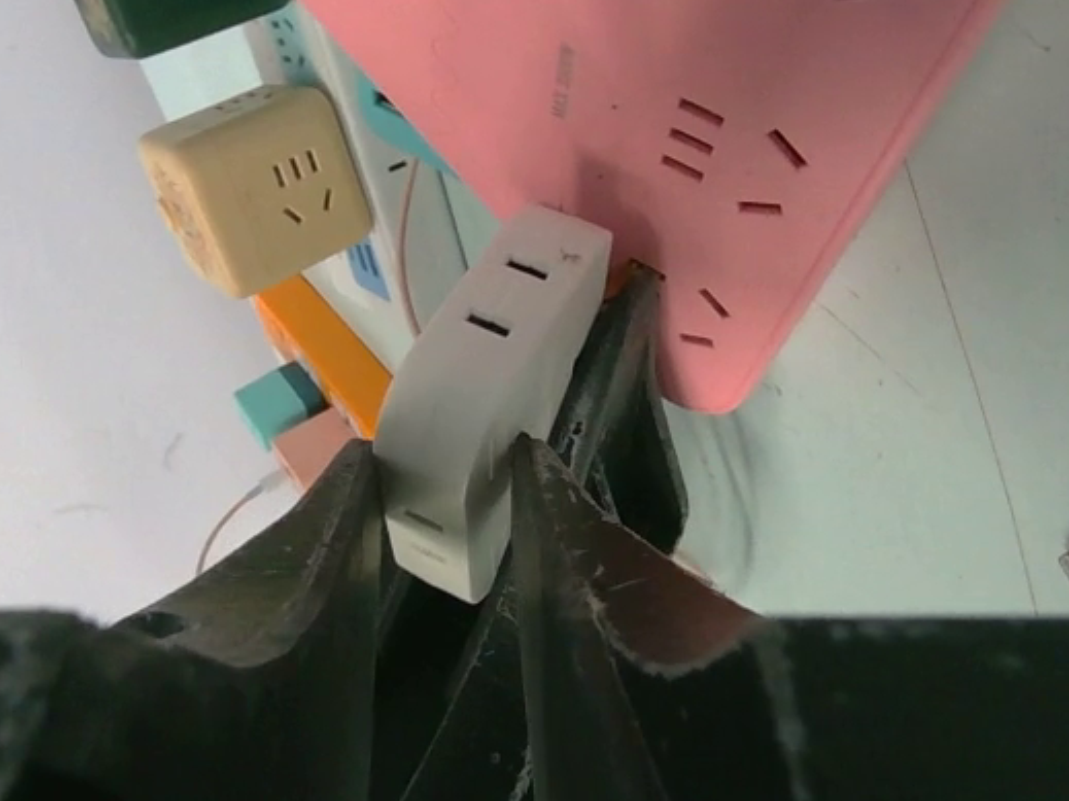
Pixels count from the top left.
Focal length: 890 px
**Question:** How far does the white connector @ 478,386 extend at its longest?
**Answer:** roughly 67 mm

**Question:** Depth reading at the adapter @ 254,176?
**Answer:** roughly 287 mm

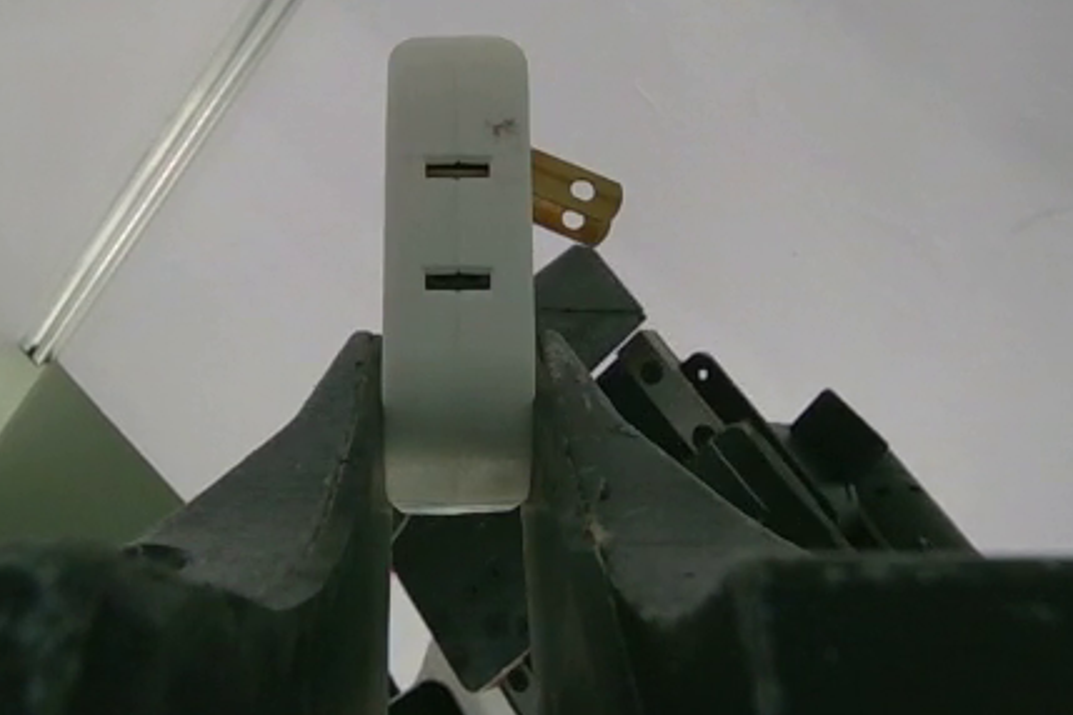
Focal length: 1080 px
**Question:** How far does the white plug @ 456,353 extend at its longest?
**Answer:** roughly 56 mm

**Question:** Depth reading at the white plug @ 456,353?
**Answer:** roughly 117 mm

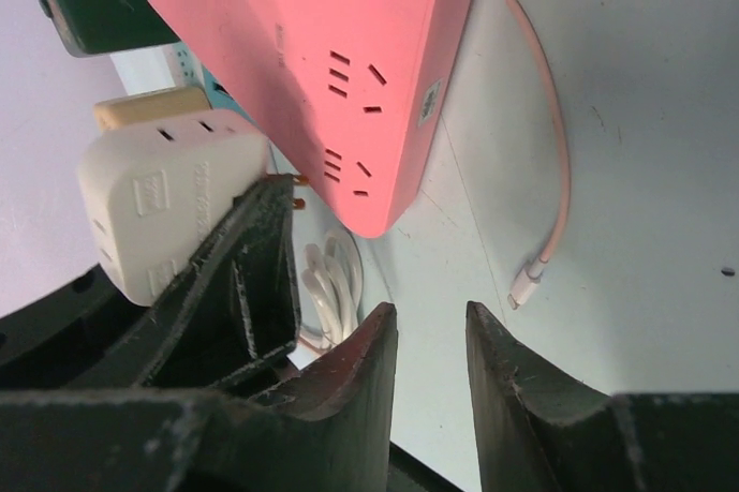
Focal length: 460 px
**Question:** Depth reading at the white connector @ 168,168?
**Answer:** roughly 135 mm

